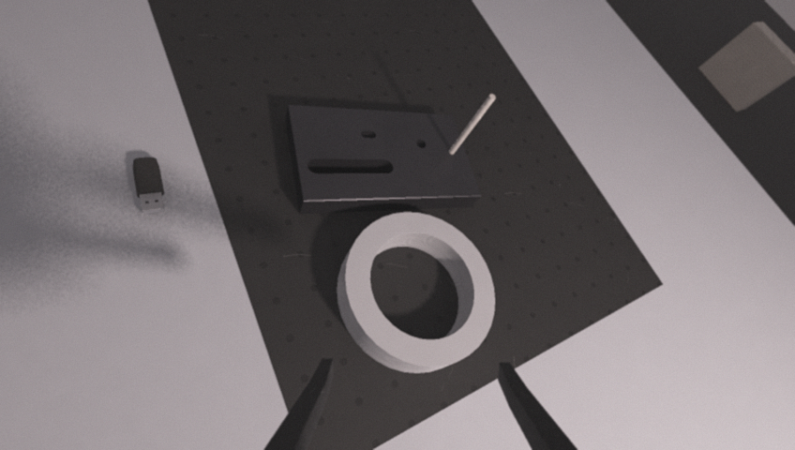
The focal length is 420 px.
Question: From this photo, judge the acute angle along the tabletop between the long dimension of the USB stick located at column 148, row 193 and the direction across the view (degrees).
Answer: 69

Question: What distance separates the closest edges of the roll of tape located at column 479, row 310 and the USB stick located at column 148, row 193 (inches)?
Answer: 5

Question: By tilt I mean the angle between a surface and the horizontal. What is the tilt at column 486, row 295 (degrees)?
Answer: 0

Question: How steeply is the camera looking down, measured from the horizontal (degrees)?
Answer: 55

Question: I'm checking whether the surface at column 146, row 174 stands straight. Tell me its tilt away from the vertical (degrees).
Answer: 90

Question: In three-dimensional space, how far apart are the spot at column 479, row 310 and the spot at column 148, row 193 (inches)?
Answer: 9

